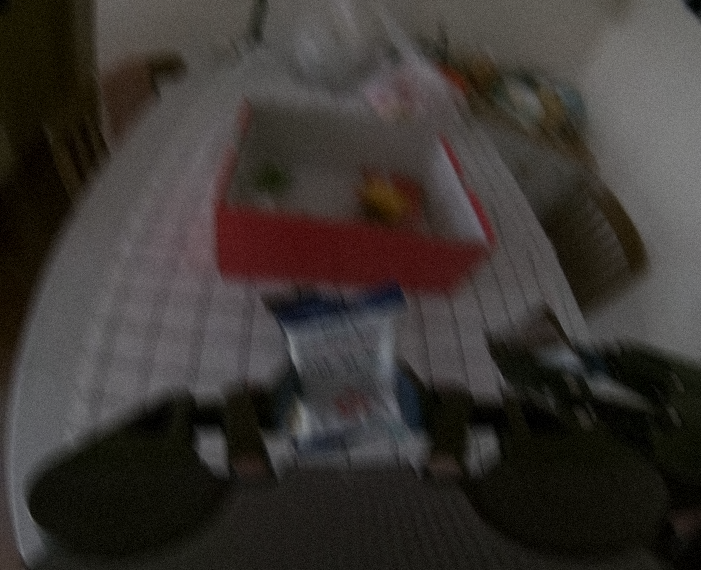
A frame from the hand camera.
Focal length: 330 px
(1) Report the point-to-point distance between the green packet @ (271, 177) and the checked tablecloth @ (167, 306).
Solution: around 0.206 m
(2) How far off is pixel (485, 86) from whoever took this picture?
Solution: around 0.816 m
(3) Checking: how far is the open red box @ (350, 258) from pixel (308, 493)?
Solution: around 0.274 m
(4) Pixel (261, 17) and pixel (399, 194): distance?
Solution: around 0.751 m
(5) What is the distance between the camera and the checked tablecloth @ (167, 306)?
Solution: around 0.299 m
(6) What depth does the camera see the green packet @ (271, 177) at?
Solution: around 0.395 m
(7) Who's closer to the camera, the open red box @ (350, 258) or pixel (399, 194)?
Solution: the open red box @ (350, 258)
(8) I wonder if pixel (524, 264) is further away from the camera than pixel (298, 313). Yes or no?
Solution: yes
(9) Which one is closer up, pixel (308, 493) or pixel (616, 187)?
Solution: pixel (308, 493)
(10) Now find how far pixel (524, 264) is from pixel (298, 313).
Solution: around 0.468 m
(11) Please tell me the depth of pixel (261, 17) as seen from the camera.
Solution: around 0.649 m
